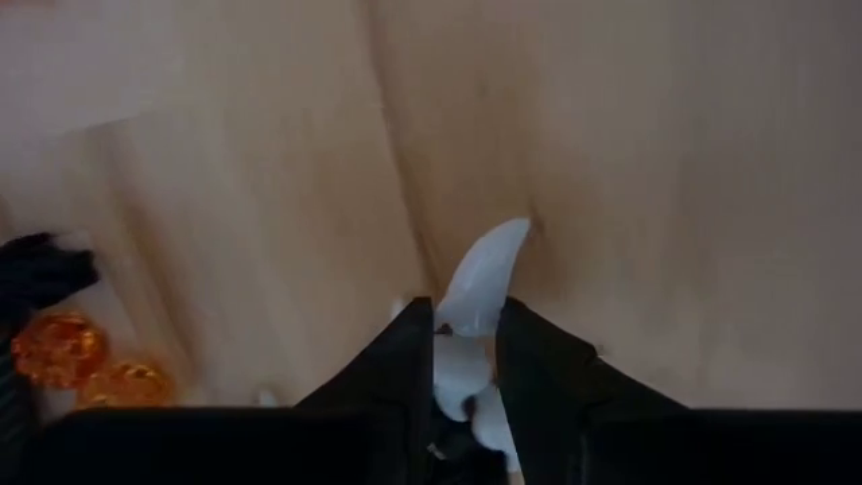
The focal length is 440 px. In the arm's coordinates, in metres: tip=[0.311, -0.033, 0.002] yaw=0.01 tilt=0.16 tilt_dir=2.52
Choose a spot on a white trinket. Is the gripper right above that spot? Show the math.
White trinket: pixel (481, 275)
Where the gripper would land: (474, 322)
Offset right in the picture ≈ 0.001 m
Offset up in the picture ≈ 0.012 m
Picture right, in the arm's axes = (cos(yaw), sin(yaw)) = (cos(0.01), sin(0.01)) = (1.000, 0.010)
Picture up, in the arm's axes = (-sin(yaw), cos(yaw)) = (-0.010, 1.000)
Move = offset right × picture right + offset up × picture up = 0.001 × (1.000, 0.010) + 0.012 × (-0.010, 1.000) = (0.001, 0.012) m
New position = tip + move = (0.311, -0.033) + (0.001, 0.012) = (0.312, -0.021) m
Distance to move = √(0.001² + 0.012²) = 0.012 m
Lined up (within 0.02 m)? 0.012 < 0.02, so yes
